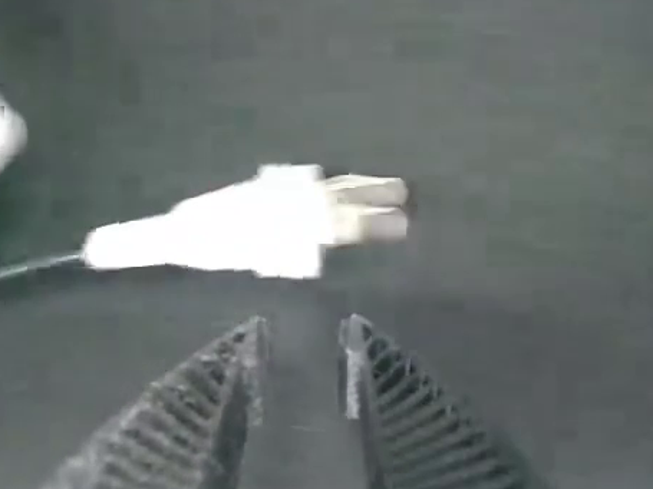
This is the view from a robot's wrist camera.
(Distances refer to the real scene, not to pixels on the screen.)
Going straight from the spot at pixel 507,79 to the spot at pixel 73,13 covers 0.08 m.
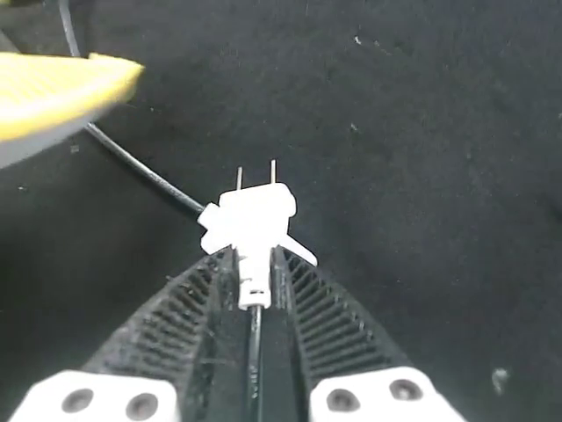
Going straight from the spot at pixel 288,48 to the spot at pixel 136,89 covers 0.08 m.
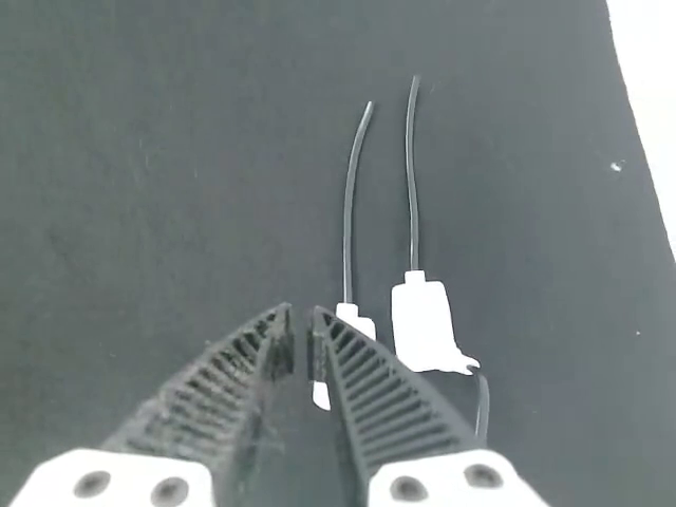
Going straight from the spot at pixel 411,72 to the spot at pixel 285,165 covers 0.11 m.
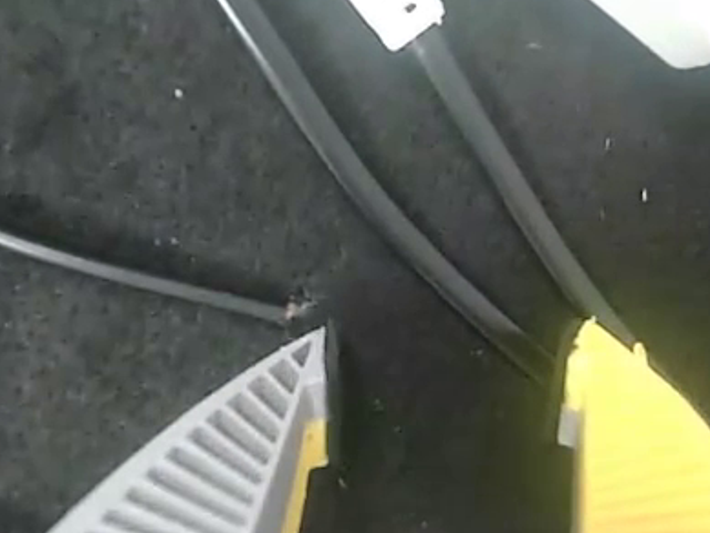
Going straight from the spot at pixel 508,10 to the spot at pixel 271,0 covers 0.03 m.
